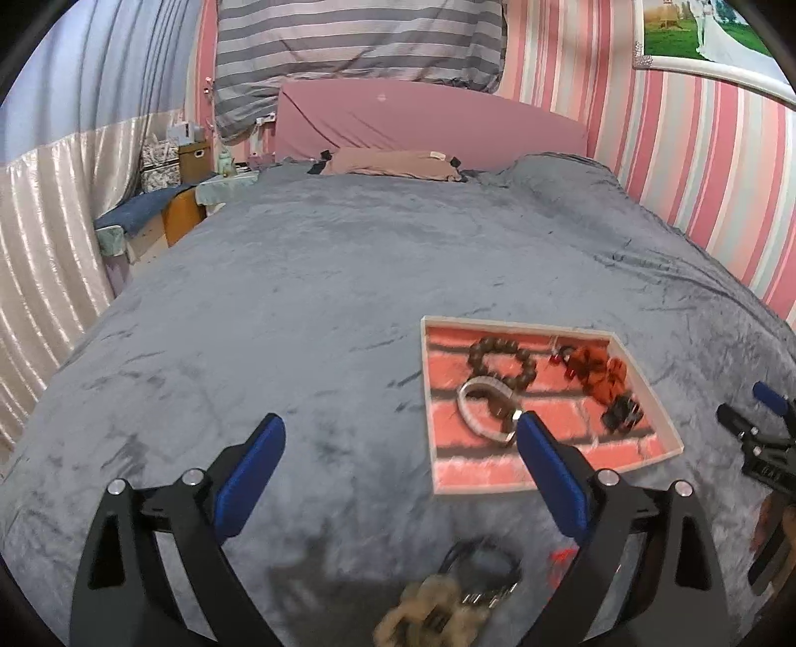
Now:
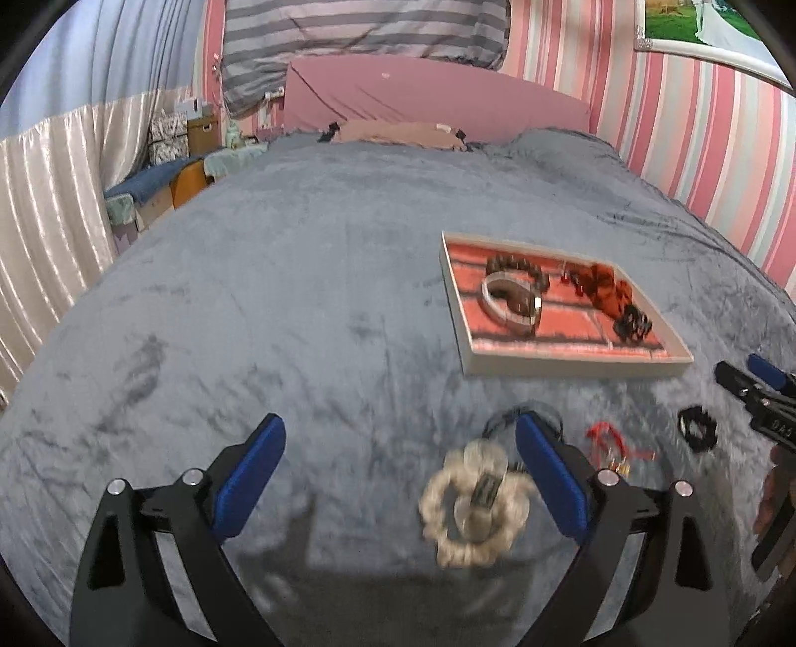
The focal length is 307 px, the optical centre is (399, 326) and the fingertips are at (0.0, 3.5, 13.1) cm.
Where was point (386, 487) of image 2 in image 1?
[347, 612]
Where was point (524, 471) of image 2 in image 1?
[476, 604]
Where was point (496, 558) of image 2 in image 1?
out of view
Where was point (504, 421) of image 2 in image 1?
[466, 550]
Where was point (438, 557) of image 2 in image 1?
out of view
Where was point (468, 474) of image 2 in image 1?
[421, 608]
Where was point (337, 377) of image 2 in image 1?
[304, 503]
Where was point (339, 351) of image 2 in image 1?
[307, 472]
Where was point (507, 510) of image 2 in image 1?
[453, 640]
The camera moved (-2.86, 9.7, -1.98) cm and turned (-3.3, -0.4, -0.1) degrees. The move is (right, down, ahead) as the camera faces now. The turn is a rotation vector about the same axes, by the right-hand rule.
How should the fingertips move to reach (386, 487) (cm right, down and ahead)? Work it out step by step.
In image 1: (347, 612)
Lens distortion: too large to triangulate
Depth by eye ~ 18.7 cm
Right of the camera ~ -0.8 cm
Down from the camera ~ 10.8 cm
From the fingertips = (right, down, depth) - fingertips = (-0.8, 10.8, 18.7) - (0.0, 3.5, 13.1) = (-0.8, 7.3, 5.6) cm
Is that point where the fingertips would close? no
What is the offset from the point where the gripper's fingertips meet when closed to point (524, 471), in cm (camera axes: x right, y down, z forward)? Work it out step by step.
In image 1: (476, 604)
Lens distortion: too large to triangulate
Depth by eye ~ 18.7 cm
Right of the camera ~ 8.9 cm
Down from the camera ~ 10.3 cm
From the fingertips = (right, down, depth) - fingertips = (8.9, 10.3, 18.7) - (0.0, 3.5, 13.1) = (8.9, 6.8, 5.6) cm
Is that point where the fingertips would close? no
